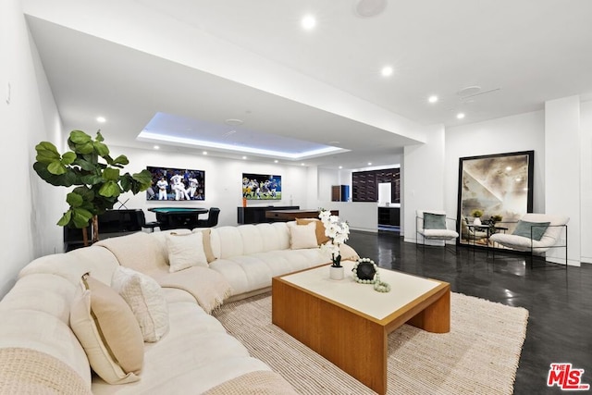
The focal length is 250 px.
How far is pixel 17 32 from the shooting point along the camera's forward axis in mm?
1719

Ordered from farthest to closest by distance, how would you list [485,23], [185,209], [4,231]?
[185,209] → [485,23] → [4,231]

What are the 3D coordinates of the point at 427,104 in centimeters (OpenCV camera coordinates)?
(246, -173, 476)

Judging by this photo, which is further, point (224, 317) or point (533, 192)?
point (533, 192)

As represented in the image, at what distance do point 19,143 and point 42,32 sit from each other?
1114mm

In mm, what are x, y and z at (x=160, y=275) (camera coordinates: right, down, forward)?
(-1313, 753, 2469)

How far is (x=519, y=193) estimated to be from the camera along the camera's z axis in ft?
17.0

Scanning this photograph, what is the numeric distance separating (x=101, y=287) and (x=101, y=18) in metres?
2.31

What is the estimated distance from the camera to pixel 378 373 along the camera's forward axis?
1.59 m

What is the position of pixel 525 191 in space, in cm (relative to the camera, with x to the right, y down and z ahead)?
(461, -13, 511)

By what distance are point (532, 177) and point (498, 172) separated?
1.82 feet

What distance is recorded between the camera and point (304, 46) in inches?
117

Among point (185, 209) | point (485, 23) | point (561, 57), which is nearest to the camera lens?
point (485, 23)

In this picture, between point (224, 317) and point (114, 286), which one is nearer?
point (114, 286)

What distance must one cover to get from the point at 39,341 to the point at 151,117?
14.4ft

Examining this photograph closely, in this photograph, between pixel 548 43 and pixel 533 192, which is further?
pixel 533 192

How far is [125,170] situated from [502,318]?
848 centimetres

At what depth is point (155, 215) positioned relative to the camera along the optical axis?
7.21 m

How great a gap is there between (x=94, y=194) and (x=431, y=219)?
6022mm

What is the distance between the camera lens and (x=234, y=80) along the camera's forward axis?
9.73ft

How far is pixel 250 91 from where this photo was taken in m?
3.24

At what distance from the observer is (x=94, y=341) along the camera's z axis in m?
1.02

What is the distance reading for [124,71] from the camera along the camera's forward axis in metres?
2.77
